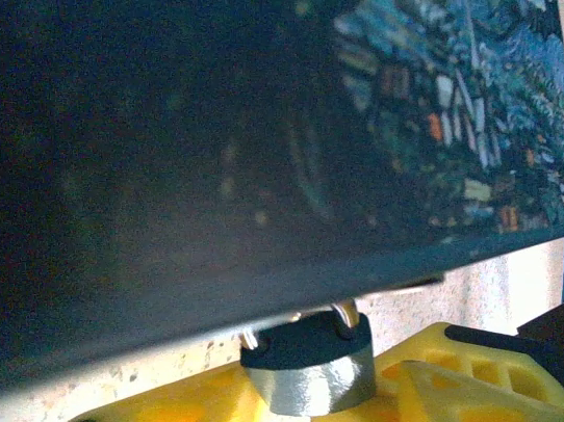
How much is the width of the metal hasp at pixel (310, 368)?
A) 2.5 centimeters B) 1.4 centimeters
A) 2.5 centimeters
Quick one: depth of the metal hasp at pixel (310, 368)?
A) 4.7 centimeters B) 7.8 centimeters
B) 7.8 centimeters
